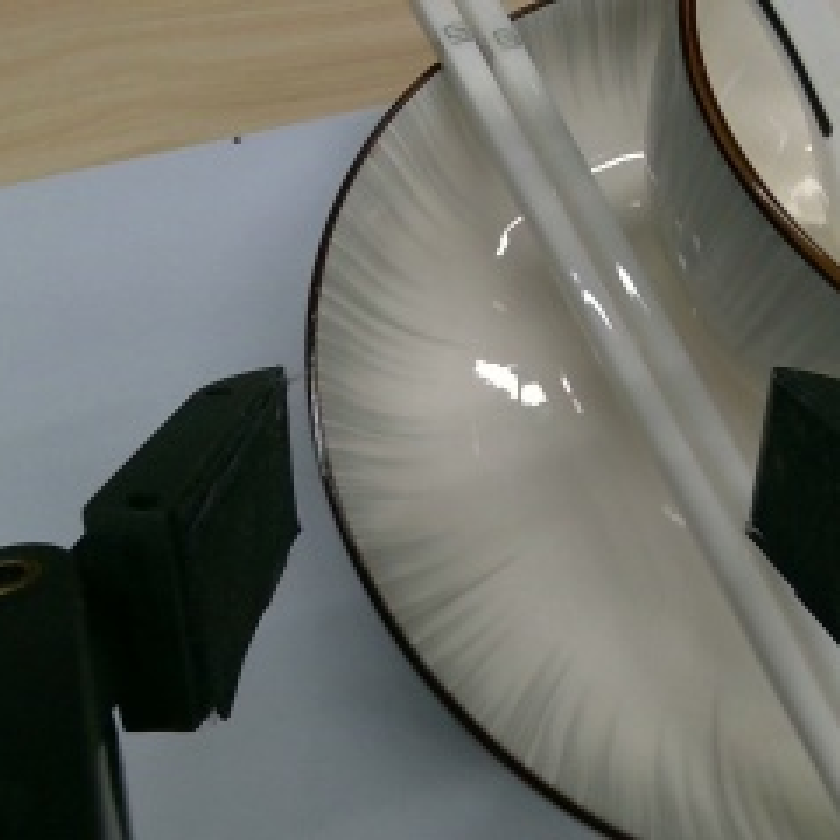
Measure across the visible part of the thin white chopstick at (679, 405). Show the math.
True size ≈ 1.4 cm
Opposite edges: (641, 426), (703, 393)
Size in pixels = √((703 − 641)² + (426 − 393)²) = 70 px
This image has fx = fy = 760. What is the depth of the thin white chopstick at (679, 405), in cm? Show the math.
Depth = focal length × true size / size in pixels = 760 × 1.4 / 70 = 15.2 cm
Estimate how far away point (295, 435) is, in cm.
15.7
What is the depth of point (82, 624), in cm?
6.3
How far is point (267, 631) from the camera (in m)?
0.144
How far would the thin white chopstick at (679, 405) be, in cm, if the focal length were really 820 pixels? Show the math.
Depth = focal length × true size / size in pixels = 820 × 1.4 / 70 = 16.4 cm
